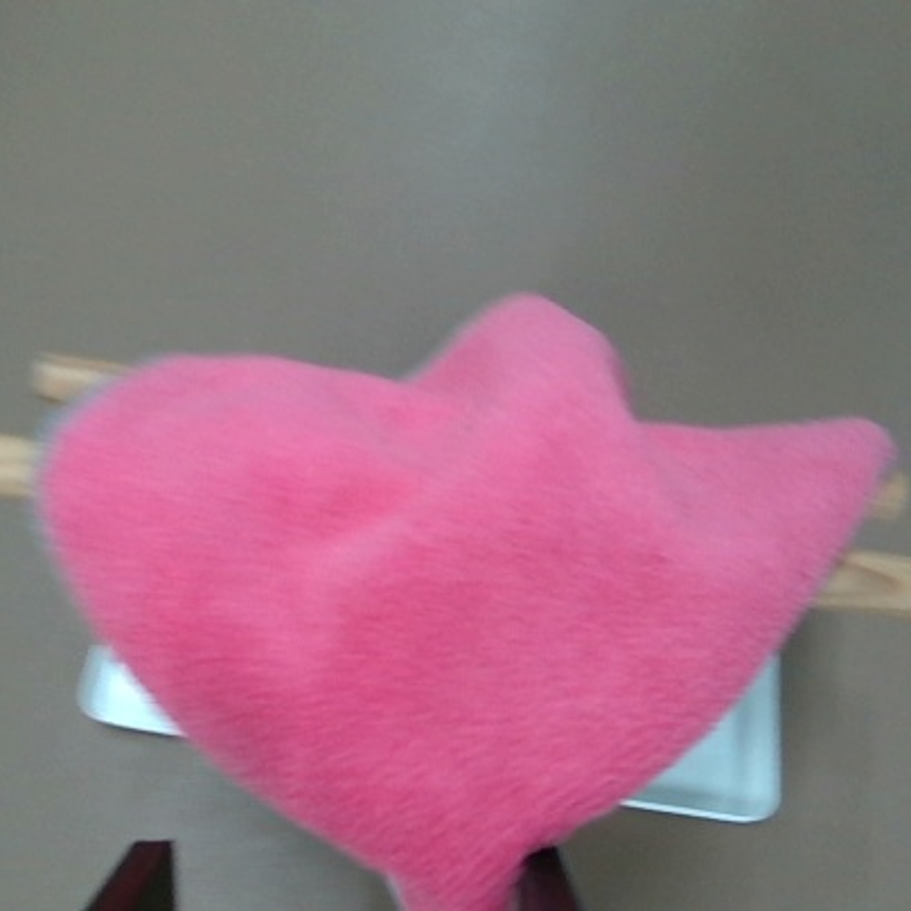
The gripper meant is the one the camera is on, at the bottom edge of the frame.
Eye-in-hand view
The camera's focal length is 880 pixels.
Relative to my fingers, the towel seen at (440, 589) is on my right.
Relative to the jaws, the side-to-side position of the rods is 5 in right.
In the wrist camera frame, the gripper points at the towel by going up.
